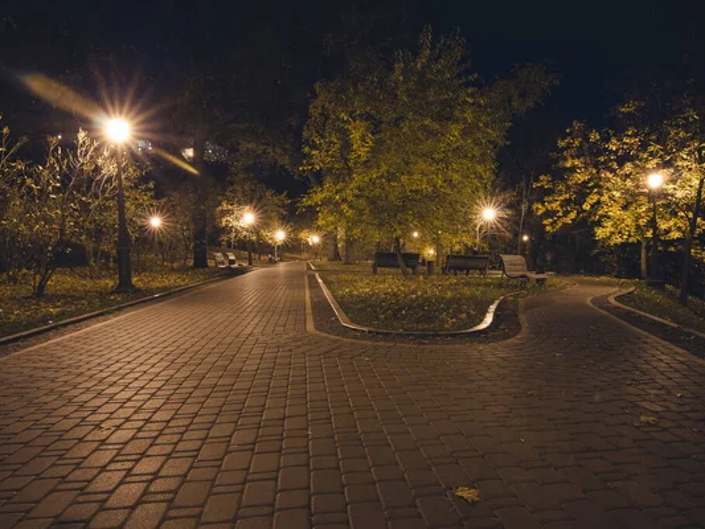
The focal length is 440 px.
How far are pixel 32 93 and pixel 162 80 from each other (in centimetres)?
706

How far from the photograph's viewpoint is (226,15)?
2749cm

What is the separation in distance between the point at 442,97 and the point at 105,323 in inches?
521

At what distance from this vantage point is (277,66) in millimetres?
27518

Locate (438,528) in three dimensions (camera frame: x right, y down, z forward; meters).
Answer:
(0.51, 1.55, 2.60)

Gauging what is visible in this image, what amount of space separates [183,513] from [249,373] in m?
3.04

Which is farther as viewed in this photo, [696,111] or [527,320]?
[696,111]

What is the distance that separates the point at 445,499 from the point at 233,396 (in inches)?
110

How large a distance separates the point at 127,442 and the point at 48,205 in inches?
494

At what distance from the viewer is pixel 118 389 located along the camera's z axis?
516 cm

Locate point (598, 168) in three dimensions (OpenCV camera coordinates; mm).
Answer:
(12420, -4842, 22185)

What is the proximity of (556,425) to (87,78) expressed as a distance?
30019 millimetres

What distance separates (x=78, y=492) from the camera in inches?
119

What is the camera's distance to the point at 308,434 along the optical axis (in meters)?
3.94

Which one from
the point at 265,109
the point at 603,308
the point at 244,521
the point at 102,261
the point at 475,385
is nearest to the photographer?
the point at 244,521

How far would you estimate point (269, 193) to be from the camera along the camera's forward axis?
37434 millimetres

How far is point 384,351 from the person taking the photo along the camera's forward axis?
690 centimetres

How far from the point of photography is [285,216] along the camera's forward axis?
179 feet

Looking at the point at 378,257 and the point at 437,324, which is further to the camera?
the point at 378,257

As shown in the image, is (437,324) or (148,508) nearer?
(148,508)

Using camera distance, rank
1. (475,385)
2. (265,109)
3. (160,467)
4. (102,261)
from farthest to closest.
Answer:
(265,109) > (102,261) > (475,385) > (160,467)

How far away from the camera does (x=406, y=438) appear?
3829 mm

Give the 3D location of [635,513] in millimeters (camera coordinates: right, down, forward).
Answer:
(1762, 1551, 2733)
